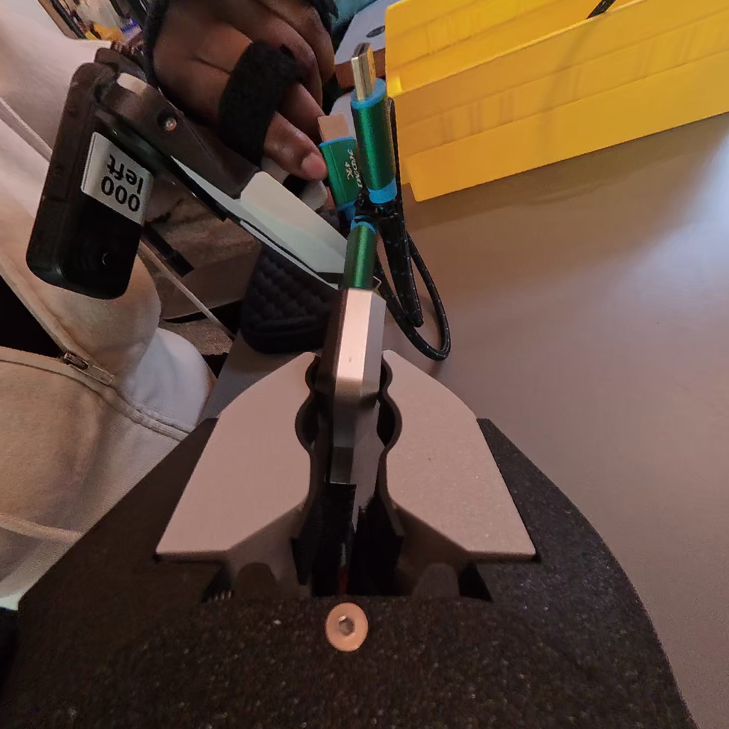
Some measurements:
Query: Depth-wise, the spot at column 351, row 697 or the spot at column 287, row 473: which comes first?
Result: The spot at column 351, row 697.
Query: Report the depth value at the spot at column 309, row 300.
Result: Approx. 318 mm.
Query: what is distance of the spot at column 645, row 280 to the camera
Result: Approx. 251 mm.
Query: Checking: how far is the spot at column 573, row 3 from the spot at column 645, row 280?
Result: Approx. 345 mm.
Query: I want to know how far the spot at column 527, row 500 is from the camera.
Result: Approx. 73 mm.
